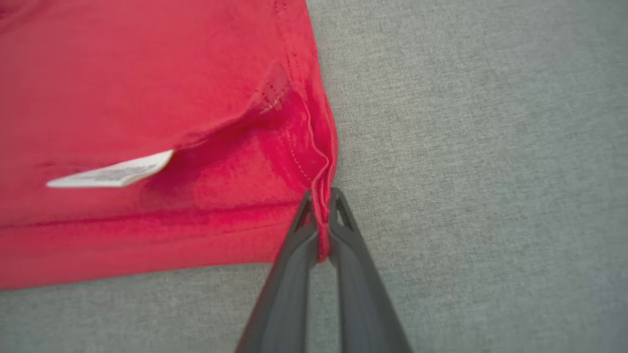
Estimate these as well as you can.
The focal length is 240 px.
In three-dimensional space, how far apart are the spot at pixel 422,68 and the spot at pixel 157,277? (in inches) Write numbers in words.
Answer: Seven inches.
Let me check the distance from the spot at pixel 384,64 to the spot at pixel 124,232. (in inches) Write numbers in words.
Answer: Seven inches.
Camera-to-spot at pixel 157,277 range? (in inches) Write numbers in words.
Answer: Five inches.
